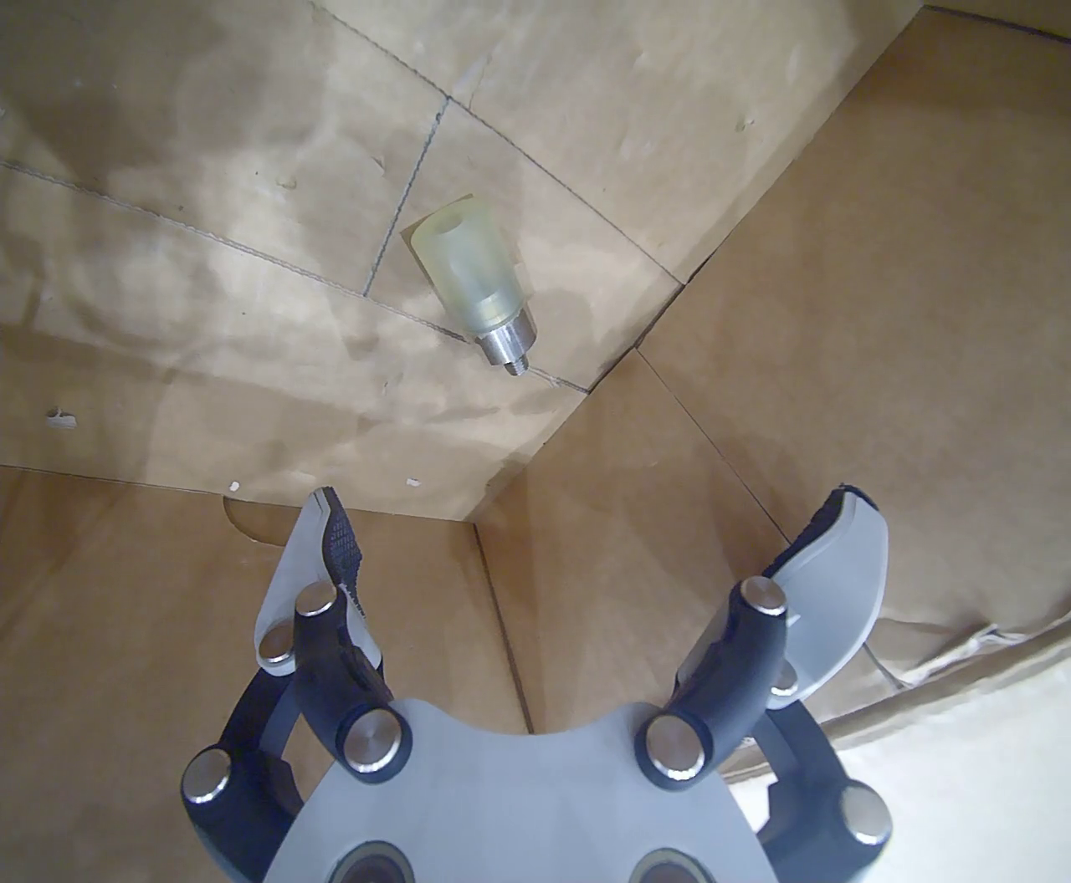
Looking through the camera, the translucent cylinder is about 11.7 cm away.
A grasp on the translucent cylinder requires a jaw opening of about 2.6 cm.
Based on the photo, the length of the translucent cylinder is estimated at 6.1 cm.
